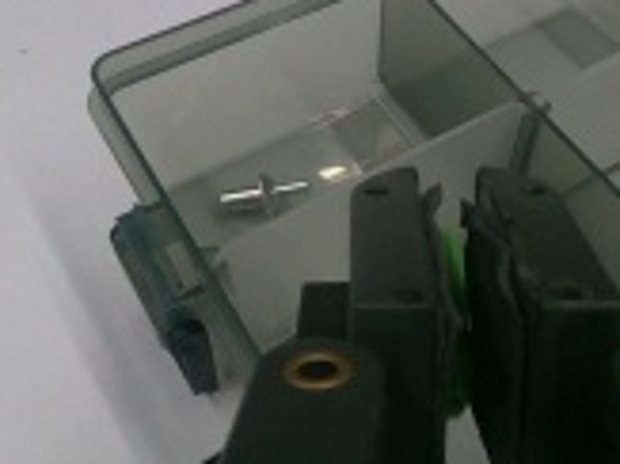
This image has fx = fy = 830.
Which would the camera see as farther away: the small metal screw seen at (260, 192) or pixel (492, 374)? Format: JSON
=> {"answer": "small metal screw seen at (260, 192)"}
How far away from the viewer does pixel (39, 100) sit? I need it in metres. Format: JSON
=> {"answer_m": 0.203}
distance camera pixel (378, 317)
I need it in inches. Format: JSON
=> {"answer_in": 3.0}
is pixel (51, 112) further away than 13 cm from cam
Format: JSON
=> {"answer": true}
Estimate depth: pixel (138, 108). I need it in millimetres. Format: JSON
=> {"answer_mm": 162}
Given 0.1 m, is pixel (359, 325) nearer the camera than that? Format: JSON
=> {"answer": true}
